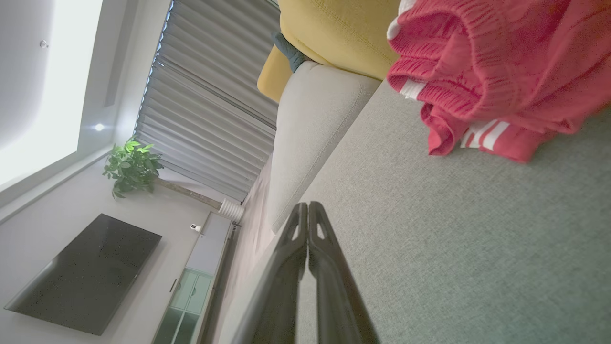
Is the television's width under 100 cm?
1) Yes
2) No
1)
Estimate the distance between the camera and the plant.
1) 306 cm
2) 725 cm
3) 471 cm
1)
Check the length of the television.
1) 54 cm
2) 118 cm
3) 257 cm
4) 25 cm
2)
Can you tell how far the television is from the camera?
1) 153 cm
2) 218 cm
2)
